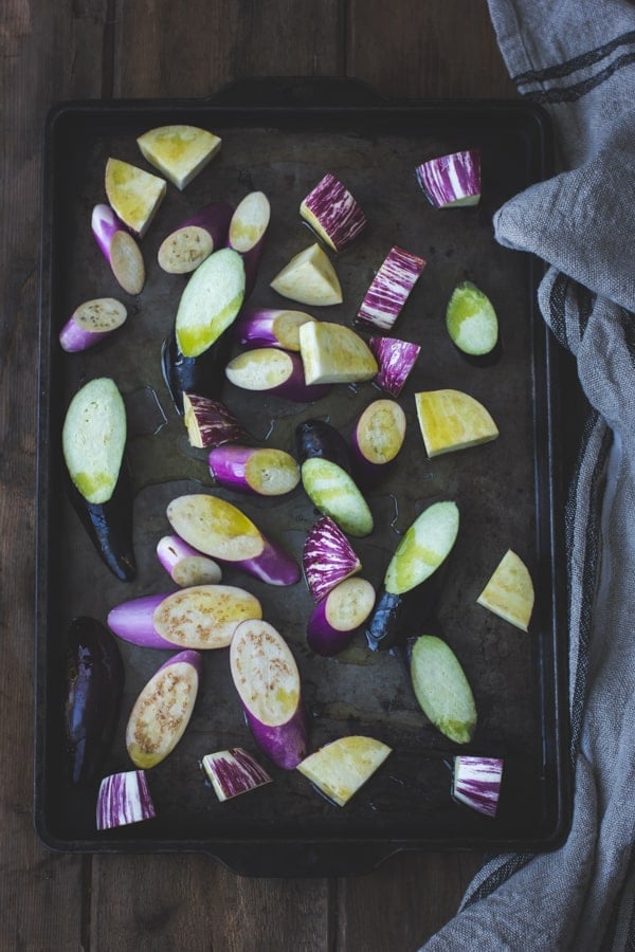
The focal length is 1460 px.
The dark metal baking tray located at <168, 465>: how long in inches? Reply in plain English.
Roughly 18.2 inches.
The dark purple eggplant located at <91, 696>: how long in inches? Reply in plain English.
Roughly 3.7 inches.
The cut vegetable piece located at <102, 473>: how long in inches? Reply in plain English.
Roughly 4.4 inches.
